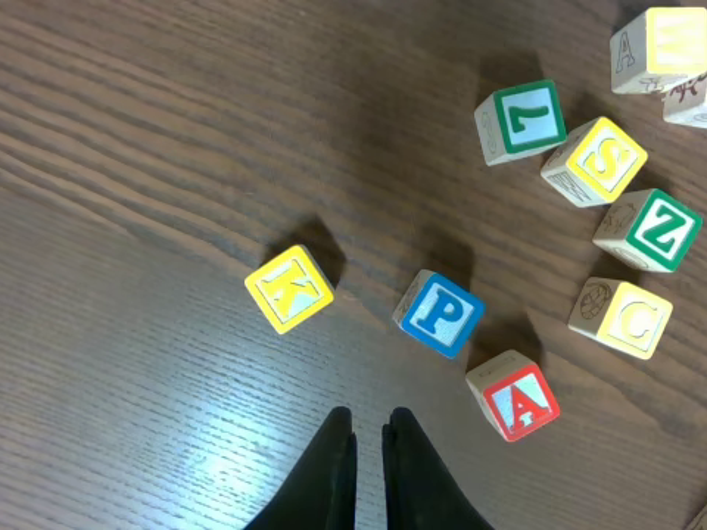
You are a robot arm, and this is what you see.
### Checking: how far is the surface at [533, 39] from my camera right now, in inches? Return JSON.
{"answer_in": 10}

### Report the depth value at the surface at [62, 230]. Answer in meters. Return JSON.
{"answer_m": 0.24}

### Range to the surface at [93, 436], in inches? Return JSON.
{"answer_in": 10}

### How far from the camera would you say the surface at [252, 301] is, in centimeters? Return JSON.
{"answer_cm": 25}

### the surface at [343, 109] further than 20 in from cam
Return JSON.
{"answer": false}

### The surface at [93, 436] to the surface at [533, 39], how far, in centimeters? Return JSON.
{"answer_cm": 31}

